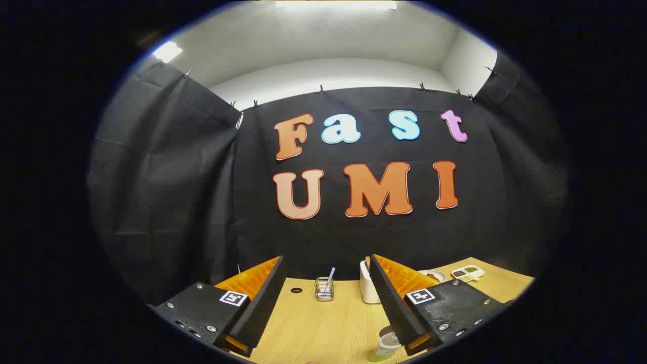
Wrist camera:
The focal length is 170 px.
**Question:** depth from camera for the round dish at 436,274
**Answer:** About 54.5 cm from the camera.

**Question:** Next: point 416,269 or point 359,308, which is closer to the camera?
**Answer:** Pretty sure it's point 359,308.

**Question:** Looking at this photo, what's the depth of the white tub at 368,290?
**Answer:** 45.4 cm or so.

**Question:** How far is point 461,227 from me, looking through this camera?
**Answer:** About 68.1 cm from the camera.

